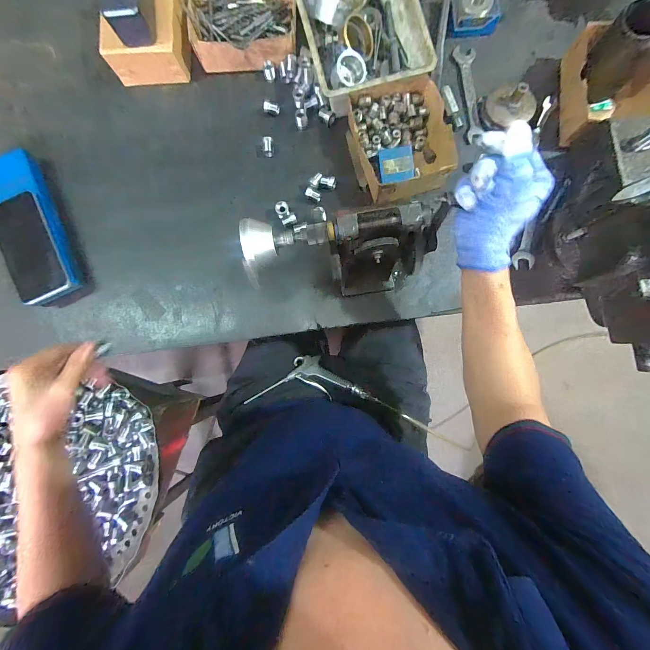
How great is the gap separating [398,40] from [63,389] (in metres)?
0.684

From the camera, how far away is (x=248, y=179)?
507 millimetres

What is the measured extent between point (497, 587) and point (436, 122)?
55.6 centimetres

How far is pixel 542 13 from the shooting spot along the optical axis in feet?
1.681

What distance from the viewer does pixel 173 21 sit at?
1.550 feet

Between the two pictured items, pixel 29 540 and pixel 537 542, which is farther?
pixel 29 540

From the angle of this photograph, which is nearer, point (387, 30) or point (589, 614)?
point (589, 614)

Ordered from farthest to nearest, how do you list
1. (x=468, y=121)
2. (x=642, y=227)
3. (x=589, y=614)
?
1. (x=468, y=121)
2. (x=642, y=227)
3. (x=589, y=614)

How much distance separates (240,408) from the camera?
0.575 m

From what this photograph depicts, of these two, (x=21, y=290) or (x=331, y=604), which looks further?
(x=21, y=290)

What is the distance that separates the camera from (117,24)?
0.433 meters

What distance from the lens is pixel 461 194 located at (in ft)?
1.025

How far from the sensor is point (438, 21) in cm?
50.6

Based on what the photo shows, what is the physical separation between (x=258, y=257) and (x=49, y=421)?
284 mm

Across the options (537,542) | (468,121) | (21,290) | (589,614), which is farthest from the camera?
(468,121)

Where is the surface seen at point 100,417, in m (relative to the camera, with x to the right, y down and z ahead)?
(-0.364, 0.150, 0.481)

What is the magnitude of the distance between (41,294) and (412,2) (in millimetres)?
709

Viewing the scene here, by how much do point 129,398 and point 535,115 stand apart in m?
0.810

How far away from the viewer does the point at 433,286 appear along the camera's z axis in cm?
47.3

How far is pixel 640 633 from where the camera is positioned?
0.519ft

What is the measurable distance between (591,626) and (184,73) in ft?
2.550

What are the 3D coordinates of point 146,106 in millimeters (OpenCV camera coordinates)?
(-310, -378, 516)

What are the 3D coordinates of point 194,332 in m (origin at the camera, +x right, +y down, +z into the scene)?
(-0.209, 0.012, 0.478)
